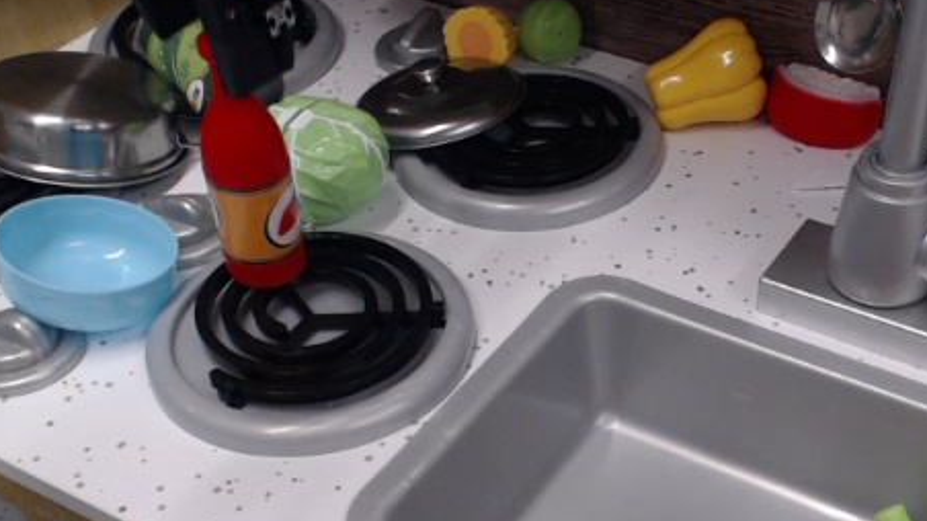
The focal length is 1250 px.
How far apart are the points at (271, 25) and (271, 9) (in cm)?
0.5
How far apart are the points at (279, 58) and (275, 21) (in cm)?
4.2
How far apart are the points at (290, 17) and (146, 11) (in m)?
0.08
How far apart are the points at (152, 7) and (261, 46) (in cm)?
5.3
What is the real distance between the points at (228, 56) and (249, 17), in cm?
1.7
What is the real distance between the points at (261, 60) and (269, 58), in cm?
0.4
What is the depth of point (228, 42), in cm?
42.5
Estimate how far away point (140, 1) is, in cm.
45.9
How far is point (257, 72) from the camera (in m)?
0.45
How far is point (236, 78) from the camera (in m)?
0.44
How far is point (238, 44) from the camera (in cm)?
42.7
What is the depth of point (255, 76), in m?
0.45
